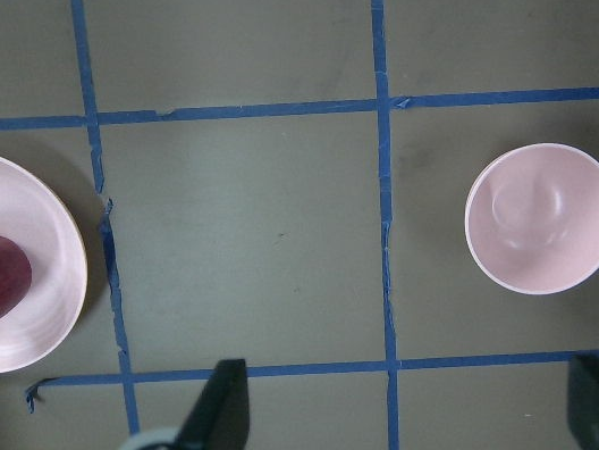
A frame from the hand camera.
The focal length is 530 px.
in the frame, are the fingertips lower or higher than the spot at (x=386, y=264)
lower
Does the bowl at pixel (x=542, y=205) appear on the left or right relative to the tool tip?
right
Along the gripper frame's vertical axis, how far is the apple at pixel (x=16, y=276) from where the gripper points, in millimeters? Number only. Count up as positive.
-52
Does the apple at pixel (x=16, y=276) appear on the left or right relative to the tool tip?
left
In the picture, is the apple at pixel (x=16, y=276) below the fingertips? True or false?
false
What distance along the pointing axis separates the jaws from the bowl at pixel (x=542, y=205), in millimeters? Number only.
295
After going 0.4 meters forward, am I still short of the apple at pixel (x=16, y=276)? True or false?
false
